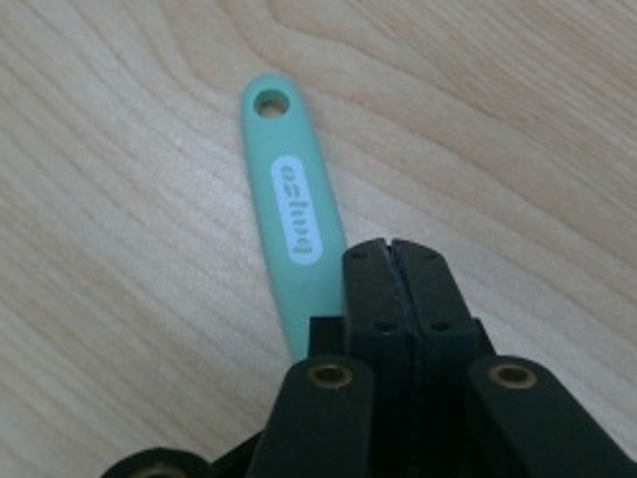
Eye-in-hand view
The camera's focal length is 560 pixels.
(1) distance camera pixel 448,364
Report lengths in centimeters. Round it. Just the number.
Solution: 8
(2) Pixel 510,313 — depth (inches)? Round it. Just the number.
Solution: 5
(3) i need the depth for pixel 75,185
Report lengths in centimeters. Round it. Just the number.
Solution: 13
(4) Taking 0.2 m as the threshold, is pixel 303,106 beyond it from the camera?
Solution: No.
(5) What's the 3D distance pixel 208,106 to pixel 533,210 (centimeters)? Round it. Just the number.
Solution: 8
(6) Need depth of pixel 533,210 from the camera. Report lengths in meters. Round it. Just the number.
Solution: 0.13
